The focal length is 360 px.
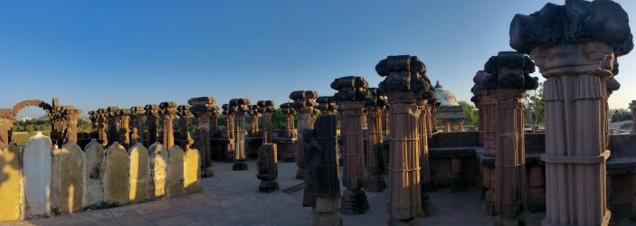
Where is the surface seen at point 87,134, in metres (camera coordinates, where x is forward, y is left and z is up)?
(27.14, 17.29, -1.60)

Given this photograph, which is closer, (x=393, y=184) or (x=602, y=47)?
(x=602, y=47)

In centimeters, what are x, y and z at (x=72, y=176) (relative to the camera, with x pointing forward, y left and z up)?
(977, 662, -172)

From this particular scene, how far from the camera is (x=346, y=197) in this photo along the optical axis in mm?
9890

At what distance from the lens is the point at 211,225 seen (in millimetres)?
8716

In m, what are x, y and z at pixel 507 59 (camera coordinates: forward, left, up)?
(6.79, -3.57, 1.01)

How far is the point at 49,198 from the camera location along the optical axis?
30.7 feet

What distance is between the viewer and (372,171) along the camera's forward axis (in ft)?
41.2

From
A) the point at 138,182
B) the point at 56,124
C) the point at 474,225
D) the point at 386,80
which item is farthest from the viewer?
the point at 56,124

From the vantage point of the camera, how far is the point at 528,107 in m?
42.5

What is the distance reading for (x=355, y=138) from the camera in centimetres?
978

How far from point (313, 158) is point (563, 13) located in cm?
527

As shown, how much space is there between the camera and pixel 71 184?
9.73 metres

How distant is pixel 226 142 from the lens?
22.0 meters

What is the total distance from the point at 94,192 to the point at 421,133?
928 cm

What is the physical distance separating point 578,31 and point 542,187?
24.2 feet

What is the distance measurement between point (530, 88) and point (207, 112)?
15266 millimetres

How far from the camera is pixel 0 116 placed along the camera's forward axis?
668 inches

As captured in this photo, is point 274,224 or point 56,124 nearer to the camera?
point 274,224

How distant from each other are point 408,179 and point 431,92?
3.37 m

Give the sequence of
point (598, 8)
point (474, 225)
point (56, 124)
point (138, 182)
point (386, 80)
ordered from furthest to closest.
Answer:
1. point (56, 124)
2. point (138, 182)
3. point (474, 225)
4. point (386, 80)
5. point (598, 8)

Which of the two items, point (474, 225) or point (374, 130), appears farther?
point (374, 130)

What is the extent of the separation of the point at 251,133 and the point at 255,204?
15728mm
